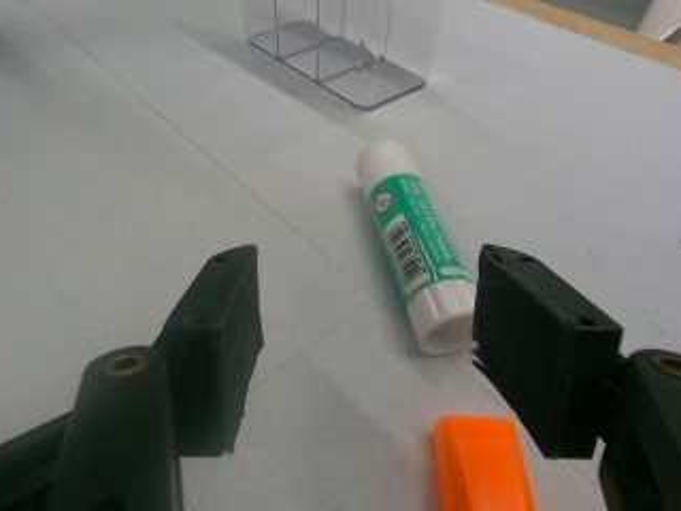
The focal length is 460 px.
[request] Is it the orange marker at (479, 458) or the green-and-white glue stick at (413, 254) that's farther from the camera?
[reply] the green-and-white glue stick
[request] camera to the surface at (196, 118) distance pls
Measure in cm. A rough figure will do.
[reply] 26 cm
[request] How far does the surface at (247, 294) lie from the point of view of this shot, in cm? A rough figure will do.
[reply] 9 cm
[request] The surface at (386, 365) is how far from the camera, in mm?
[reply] 163 mm
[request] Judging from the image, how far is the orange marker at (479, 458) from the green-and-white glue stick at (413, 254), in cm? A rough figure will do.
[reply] 7 cm
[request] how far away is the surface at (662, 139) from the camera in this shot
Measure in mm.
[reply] 265 mm
